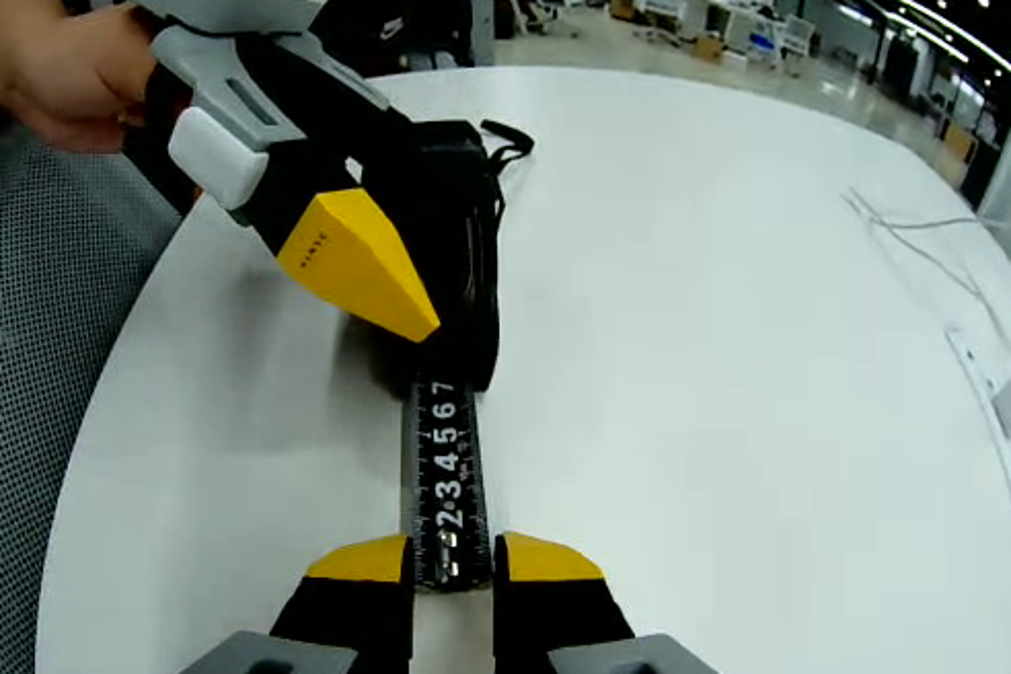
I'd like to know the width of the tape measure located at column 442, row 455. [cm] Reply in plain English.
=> The tape measure located at column 442, row 455 measures 2.5 cm across.
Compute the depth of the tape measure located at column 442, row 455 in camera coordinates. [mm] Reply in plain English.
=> The camera is separated from the tape measure located at column 442, row 455 by 143 mm.
